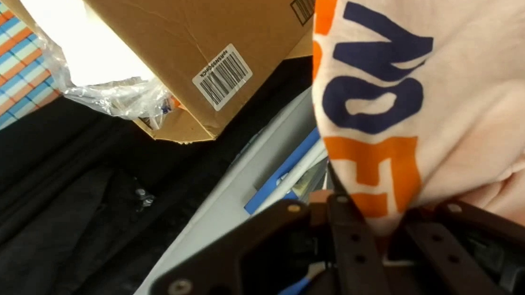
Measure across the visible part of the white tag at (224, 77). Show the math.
Real size ~ 4.9 cm
Edge pixels: (210, 63), (237, 90)
Size in the image = sqrt((237 - 210)**2 + (90 - 63)**2) = 38 px
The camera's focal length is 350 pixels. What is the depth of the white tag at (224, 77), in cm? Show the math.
Depth = focal length * real size / size in the image = 350 * 4.9 / 38 = 45.1 cm
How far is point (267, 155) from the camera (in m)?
1.280
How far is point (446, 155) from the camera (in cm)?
12.3
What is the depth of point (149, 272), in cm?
76.7
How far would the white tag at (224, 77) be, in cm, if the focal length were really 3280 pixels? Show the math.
Depth = focal length * real size / size in the image = 3280 * 4.9 / 38 = 422.9 cm
